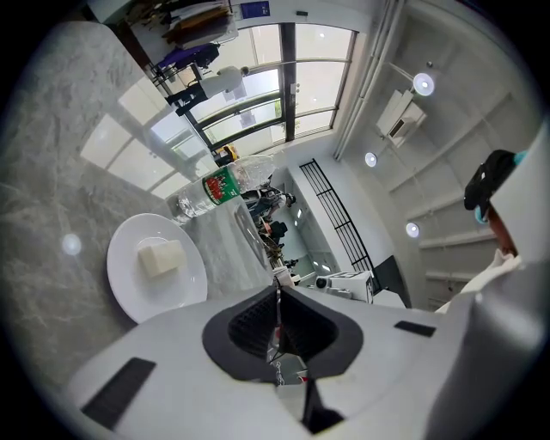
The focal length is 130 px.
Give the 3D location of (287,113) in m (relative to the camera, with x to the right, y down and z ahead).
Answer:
(0.343, -3.248, 3.231)

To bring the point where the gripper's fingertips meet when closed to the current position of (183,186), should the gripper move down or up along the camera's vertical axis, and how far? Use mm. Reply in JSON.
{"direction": "up", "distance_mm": 135}

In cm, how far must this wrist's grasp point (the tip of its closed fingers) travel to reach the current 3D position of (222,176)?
20.1

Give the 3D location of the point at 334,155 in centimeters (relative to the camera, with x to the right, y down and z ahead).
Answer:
(263.8, -301.5, 518.6)

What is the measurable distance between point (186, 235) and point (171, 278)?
0.087m

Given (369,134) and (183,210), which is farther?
(369,134)

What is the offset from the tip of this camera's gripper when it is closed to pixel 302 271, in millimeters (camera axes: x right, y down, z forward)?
(1146, 2060, 5214)

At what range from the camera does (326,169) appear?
5167 millimetres

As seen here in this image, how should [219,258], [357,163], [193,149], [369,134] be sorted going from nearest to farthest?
1. [219,258]
2. [193,149]
3. [369,134]
4. [357,163]

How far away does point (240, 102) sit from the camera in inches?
99.93

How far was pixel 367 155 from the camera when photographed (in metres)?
3.977

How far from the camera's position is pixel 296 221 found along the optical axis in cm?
582.4

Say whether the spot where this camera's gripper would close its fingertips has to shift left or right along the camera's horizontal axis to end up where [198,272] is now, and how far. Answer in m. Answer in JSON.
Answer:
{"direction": "left", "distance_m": 0.143}

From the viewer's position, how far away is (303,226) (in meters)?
5.613

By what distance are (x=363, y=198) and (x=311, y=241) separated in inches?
111.49

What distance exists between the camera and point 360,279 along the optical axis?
0.154m

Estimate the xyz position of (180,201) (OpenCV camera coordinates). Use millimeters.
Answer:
(-189, -40, 221)

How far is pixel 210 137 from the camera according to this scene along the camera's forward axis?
122.91 inches

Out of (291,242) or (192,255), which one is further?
(291,242)

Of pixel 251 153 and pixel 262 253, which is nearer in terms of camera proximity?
pixel 262 253

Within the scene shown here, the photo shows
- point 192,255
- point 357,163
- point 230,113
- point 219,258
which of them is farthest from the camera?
point 357,163

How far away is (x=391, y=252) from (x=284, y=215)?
4826 millimetres

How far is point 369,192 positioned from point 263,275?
581.1 cm

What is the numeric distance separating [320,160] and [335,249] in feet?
12.704

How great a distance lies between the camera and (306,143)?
4.308 meters

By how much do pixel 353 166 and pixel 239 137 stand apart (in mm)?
4859

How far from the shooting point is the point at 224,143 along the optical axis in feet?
11.261
